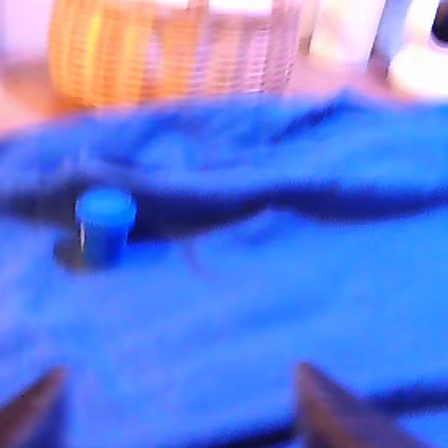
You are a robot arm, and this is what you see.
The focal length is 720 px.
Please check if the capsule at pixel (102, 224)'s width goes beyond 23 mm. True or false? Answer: True
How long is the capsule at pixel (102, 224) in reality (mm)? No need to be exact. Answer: Approx. 49 mm
